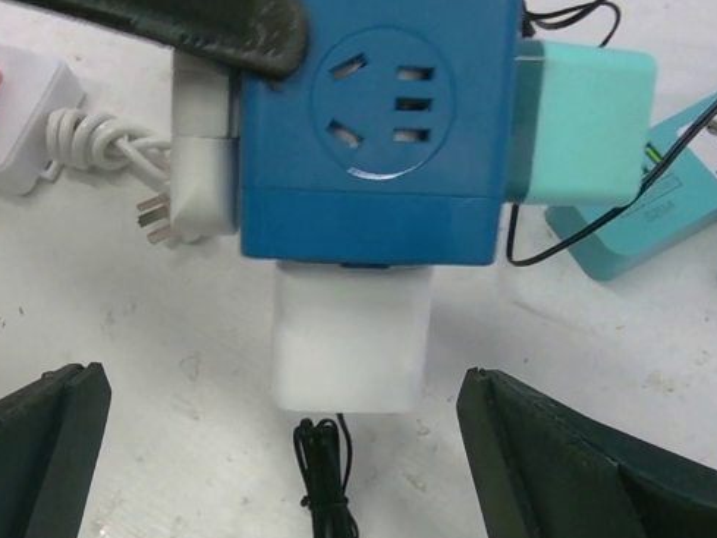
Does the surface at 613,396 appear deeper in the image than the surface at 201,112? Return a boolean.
true

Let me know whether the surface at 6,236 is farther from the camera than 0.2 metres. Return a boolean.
true

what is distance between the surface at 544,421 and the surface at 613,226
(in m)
0.212

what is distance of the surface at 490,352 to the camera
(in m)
0.309

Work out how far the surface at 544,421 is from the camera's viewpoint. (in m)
0.107

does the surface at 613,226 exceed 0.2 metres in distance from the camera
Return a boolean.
true

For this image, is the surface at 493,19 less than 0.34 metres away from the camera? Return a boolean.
true

